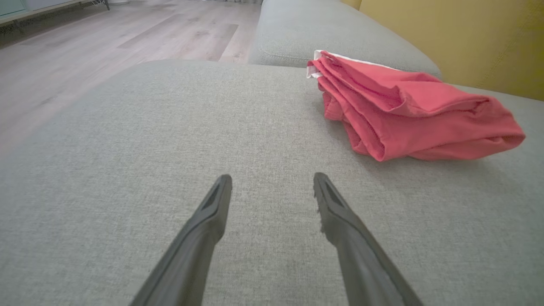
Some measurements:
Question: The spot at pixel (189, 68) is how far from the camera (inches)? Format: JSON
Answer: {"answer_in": 13.7}

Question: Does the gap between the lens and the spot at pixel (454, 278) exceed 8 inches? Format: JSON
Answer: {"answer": false}

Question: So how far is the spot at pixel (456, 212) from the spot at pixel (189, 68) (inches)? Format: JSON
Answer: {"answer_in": 15.7}

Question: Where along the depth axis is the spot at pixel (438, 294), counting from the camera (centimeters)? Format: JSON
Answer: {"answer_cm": 13.0}

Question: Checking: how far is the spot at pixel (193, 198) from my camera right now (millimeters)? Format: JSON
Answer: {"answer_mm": 163}

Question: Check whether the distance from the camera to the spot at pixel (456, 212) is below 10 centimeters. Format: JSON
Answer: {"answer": false}

